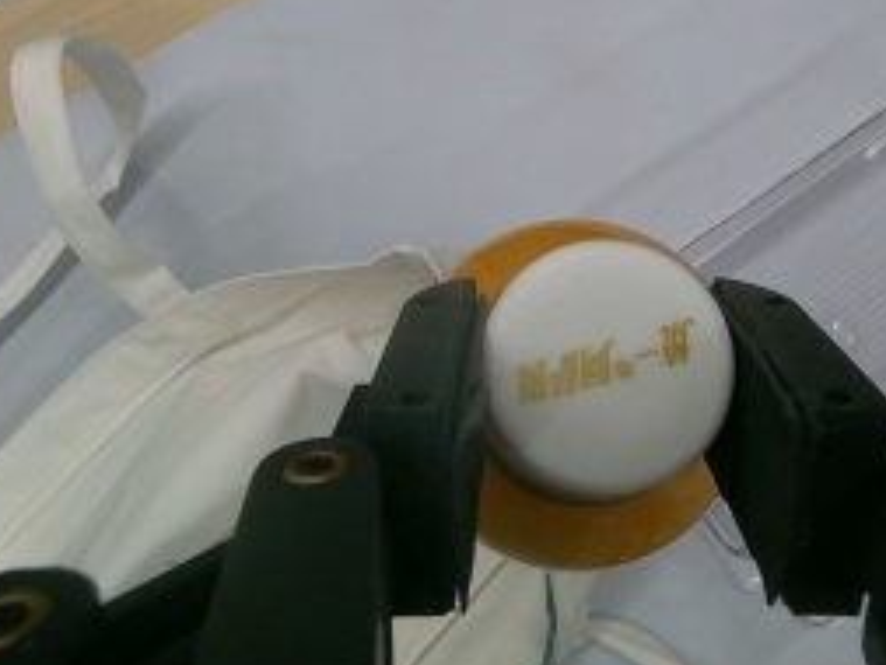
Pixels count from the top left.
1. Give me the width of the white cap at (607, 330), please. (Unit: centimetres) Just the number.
2.9
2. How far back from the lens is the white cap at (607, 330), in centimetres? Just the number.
9.0
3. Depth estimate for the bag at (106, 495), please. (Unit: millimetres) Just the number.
317
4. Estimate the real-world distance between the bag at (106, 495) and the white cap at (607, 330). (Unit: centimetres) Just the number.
30.3
